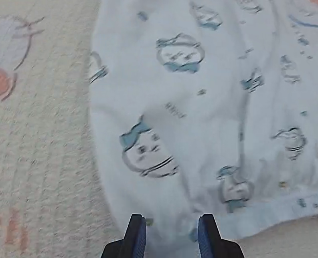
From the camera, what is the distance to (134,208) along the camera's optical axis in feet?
0.43

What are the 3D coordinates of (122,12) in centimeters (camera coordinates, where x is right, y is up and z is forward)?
(-2.8, 9.0, 17.3)

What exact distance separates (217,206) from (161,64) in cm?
10.2

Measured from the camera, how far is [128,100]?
0.15 metres

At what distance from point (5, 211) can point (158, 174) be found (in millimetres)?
96

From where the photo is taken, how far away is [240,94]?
7.09 inches

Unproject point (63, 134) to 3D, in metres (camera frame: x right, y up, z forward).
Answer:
(-0.060, -0.003, 0.147)

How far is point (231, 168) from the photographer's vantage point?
0.512ft

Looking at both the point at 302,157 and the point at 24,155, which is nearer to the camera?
the point at 24,155

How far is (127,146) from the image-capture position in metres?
0.14

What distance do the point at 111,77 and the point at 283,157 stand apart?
0.453ft

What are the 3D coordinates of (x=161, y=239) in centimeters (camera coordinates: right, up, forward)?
(0.1, -6.1, 12.8)

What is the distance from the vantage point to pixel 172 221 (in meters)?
0.13

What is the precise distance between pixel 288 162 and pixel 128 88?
0.433ft

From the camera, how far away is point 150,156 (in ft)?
0.47

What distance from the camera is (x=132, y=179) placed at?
13.5 cm

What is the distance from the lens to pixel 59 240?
12.1cm

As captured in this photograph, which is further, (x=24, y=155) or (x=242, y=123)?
(x=242, y=123)

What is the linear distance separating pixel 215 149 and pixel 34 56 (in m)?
0.15

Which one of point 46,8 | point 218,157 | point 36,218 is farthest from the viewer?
point 46,8

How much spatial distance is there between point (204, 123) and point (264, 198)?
2.74 inches

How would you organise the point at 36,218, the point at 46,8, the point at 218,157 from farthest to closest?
the point at 46,8 → the point at 218,157 → the point at 36,218

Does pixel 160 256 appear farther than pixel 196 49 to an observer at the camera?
No
